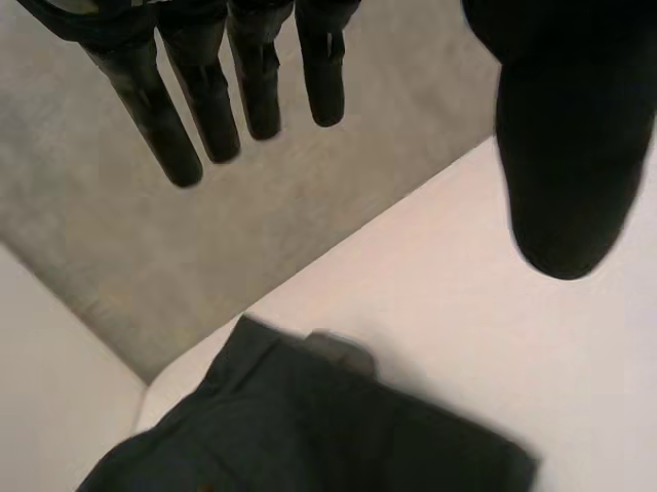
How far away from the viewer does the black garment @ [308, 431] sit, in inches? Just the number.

9.6

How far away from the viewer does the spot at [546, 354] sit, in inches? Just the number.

9.8

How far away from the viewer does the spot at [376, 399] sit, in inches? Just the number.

9.2

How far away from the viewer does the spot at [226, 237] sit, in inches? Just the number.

23.2

